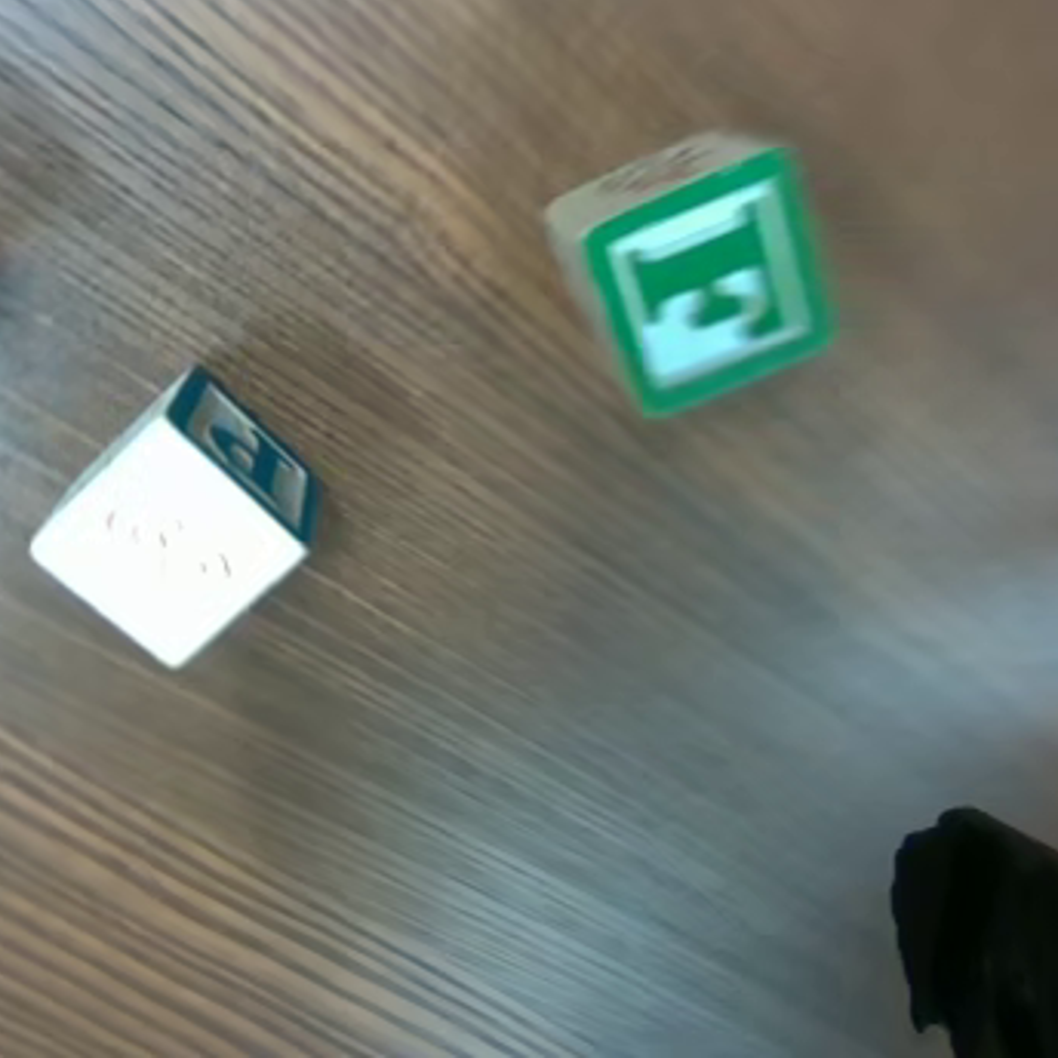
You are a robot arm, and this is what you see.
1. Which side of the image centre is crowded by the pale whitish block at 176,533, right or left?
Left
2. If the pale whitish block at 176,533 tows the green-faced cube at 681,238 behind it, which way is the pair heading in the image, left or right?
Left
